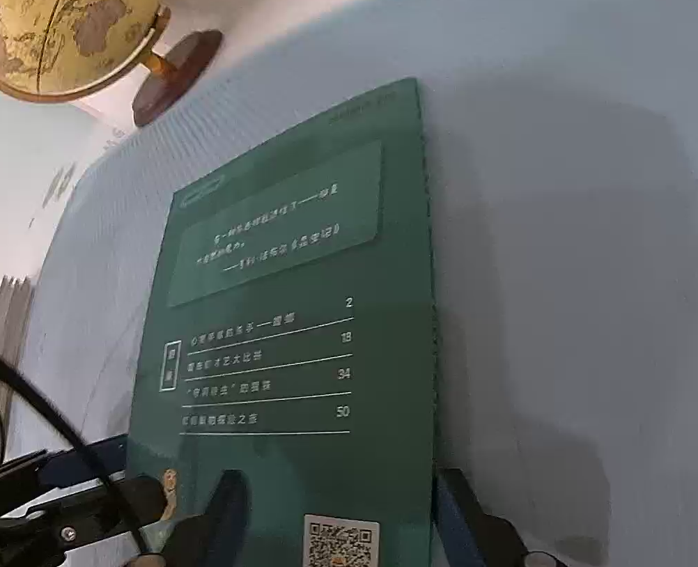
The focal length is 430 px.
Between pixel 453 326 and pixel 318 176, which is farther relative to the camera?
pixel 318 176

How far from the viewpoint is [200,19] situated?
0.454 metres

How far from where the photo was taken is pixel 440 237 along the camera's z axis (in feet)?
0.497

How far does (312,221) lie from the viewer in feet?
0.621

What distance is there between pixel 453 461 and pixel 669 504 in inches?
2.65

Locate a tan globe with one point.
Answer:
(67,10)

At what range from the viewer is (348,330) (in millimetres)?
152

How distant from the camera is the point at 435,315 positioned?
14.0 cm

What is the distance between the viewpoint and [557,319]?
11.8 centimetres

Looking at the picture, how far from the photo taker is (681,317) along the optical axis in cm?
9.7

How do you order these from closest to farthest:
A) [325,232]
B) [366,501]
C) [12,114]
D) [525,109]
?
[366,501] < [525,109] < [325,232] < [12,114]

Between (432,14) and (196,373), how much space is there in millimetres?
231

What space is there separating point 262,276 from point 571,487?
14.9cm

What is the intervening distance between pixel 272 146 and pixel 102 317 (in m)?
0.183

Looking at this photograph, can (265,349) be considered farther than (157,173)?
No

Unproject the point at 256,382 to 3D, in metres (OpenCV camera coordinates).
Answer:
(-0.036, 0.038, 0.163)

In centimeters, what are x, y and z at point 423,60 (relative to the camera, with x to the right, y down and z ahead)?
(3.7, -11.4, 19.4)

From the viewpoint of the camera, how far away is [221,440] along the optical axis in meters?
0.160
